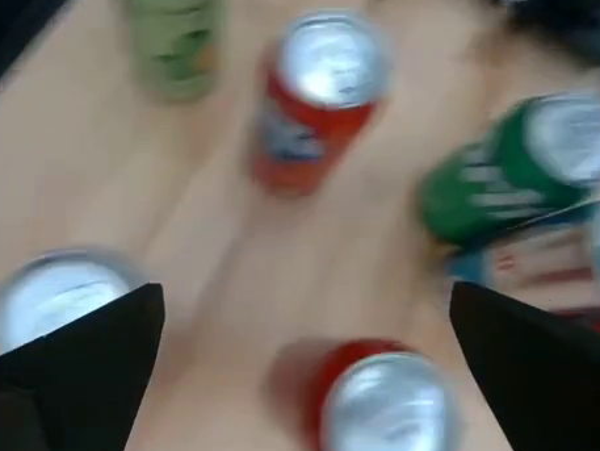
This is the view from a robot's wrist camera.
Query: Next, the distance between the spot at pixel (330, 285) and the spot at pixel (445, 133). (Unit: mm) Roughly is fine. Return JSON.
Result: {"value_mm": 160}
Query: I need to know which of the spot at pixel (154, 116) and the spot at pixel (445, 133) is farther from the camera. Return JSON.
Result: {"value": "spot at pixel (445, 133)"}
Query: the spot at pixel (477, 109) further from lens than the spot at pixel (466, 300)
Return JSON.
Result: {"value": true}
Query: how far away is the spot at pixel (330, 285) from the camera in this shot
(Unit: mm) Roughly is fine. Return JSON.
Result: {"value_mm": 299}
